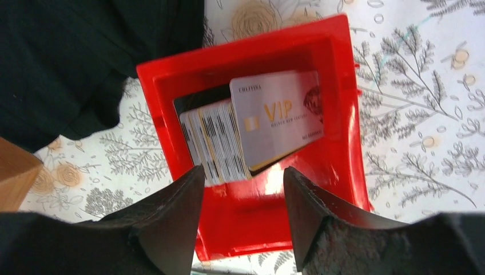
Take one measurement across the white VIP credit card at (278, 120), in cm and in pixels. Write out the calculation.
Actual size ≈ 5.8 cm
Edges: (272, 73), (284, 155)
Size in pixels = sqrt((284 - 272)^2 + (155 - 73)^2) = 83 px
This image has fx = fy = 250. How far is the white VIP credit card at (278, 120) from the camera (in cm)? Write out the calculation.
Distance = focal length * actual size / size in pixels = 250 * 5.8 / 83 = 17.5 cm
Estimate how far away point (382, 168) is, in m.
0.220
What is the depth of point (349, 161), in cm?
15.1
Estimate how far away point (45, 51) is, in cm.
19.0
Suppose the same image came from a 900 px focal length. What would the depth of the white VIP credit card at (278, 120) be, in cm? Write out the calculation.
Distance = focal length * actual size / size in pixels = 900 * 5.8 / 83 = 62.9 cm
